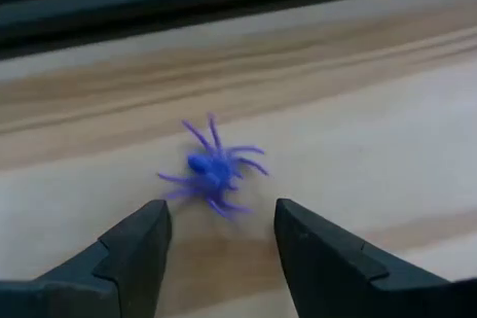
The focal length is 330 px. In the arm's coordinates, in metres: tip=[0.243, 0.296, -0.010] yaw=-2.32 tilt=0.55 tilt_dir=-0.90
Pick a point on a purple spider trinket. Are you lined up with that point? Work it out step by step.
Purple spider trinket: at (214, 165)
Spot straight below the gripper: (224, 216)
Gap right in the picture ≈ -0.004 m
Gap up in the picture ≈ 0.017 m
Picture right, in the arm's axes = (cos(yaw), sin(yaw)) = (cos(-2.32), sin(-2.32)) = (-0.681, -0.732)
Picture up, in the arm's axes = (-sin(yaw), cos(yaw)) = (0.732, -0.681)
Move = gap right × picture right + gap up × picture up = -0.004 × (-0.681, -0.732) + 0.017 × (0.732, -0.681) = (0.015, -0.009) m
New position = tip + move = (0.243, 0.296) + (0.015, -0.009) = (0.258, 0.287) m
Length of the move = √(0.015² + (-0.009)²) = 0.017 m
Lined up (within 0.02 m)? 0.017 < 0.02, so yes
